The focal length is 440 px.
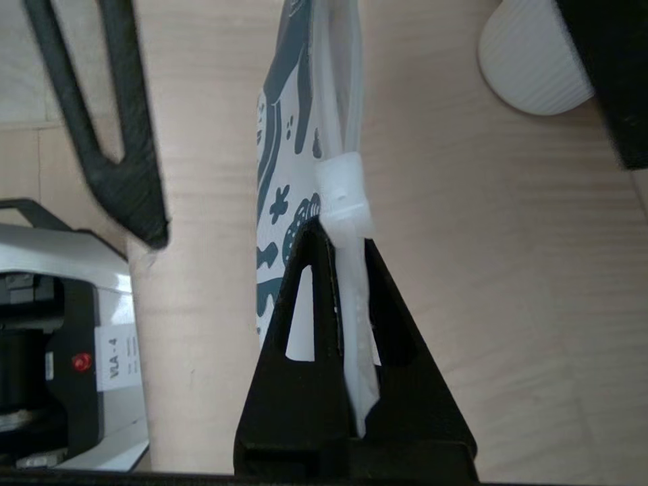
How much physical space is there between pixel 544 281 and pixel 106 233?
3.164ft

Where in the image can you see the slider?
(342,195)

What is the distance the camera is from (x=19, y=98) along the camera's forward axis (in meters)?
1.047

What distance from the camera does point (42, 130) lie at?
1.036 metres

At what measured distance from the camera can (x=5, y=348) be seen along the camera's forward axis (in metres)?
0.699

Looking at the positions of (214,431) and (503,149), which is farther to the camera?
(503,149)

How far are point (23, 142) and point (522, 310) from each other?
3.852ft

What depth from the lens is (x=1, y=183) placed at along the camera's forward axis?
38.71 inches

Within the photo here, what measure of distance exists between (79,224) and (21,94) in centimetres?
39.2

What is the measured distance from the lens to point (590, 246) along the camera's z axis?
31.2 cm

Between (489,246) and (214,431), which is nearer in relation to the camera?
(214,431)

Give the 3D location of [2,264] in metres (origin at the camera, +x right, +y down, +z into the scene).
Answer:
(-0.544, 0.036, 0.691)

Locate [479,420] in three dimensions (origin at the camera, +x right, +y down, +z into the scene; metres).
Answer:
(0.092, 0.105, 0.264)

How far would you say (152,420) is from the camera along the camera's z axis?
0.778 feet

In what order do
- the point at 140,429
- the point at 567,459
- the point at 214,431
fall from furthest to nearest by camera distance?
the point at 140,429
the point at 567,459
the point at 214,431

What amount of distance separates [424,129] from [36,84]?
3.807 ft

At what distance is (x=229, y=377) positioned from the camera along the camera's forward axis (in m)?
0.239

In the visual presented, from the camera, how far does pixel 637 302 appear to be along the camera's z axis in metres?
0.308
